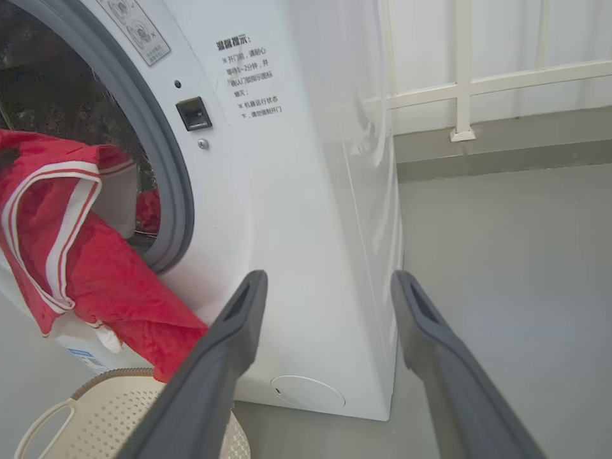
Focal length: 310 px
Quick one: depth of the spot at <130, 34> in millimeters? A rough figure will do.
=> 205
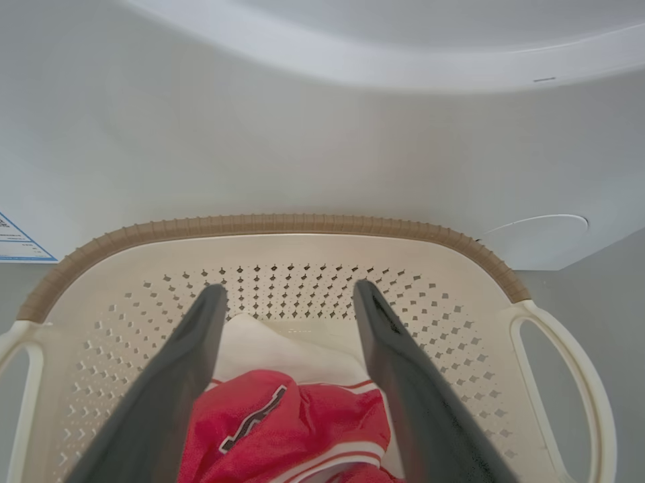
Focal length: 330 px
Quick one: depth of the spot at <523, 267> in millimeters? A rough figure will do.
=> 361
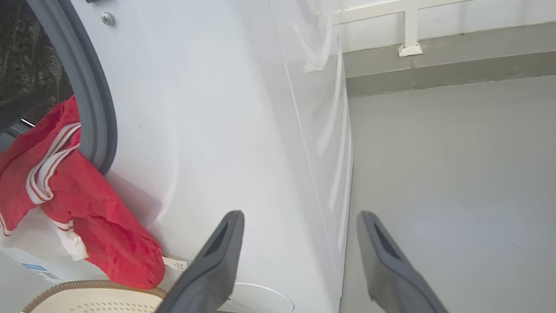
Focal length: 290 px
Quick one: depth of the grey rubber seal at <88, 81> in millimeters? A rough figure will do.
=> 219
